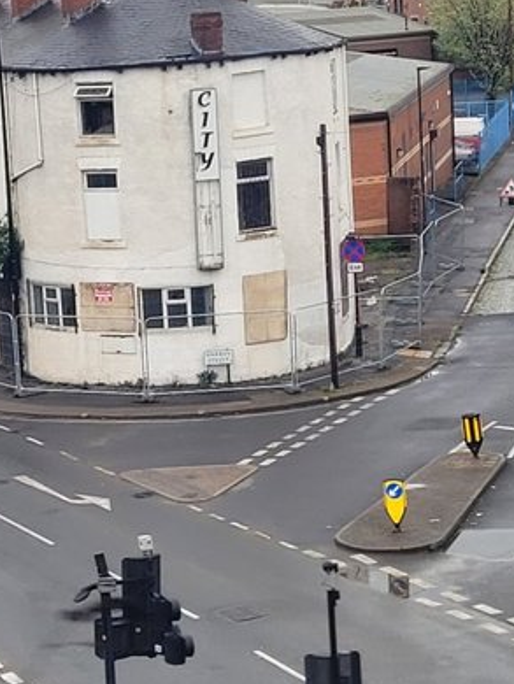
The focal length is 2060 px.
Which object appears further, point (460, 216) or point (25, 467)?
point (460, 216)

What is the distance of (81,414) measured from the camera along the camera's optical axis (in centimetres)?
4434

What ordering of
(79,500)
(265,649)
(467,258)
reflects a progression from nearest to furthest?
(265,649) < (79,500) < (467,258)

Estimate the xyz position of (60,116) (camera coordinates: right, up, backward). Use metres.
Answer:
(-4.39, 5.04, -46.02)

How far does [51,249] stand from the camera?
46885 mm

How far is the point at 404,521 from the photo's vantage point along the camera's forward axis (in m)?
33.9

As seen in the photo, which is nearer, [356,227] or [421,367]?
[421,367]

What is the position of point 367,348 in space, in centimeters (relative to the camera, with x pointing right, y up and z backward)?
(267, -15, -4980)

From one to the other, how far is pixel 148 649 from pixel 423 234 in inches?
1688

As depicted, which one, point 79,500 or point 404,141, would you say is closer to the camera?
point 79,500

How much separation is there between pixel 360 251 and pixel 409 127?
22.7 m

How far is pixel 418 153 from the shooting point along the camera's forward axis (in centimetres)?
7185

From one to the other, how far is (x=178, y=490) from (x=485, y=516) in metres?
5.93

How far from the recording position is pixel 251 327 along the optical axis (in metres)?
46.5

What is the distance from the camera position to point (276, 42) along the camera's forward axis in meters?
46.4

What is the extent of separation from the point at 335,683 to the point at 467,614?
11.8 m

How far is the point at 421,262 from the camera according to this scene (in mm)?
57121

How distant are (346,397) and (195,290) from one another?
4228 mm

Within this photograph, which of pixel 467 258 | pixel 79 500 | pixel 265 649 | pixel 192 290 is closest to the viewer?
pixel 265 649

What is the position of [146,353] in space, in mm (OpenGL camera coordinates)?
(-2470, -255, -46066)

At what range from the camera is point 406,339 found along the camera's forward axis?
51033 millimetres

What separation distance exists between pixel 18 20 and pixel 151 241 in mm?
7831

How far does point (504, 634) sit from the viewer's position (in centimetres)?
2803
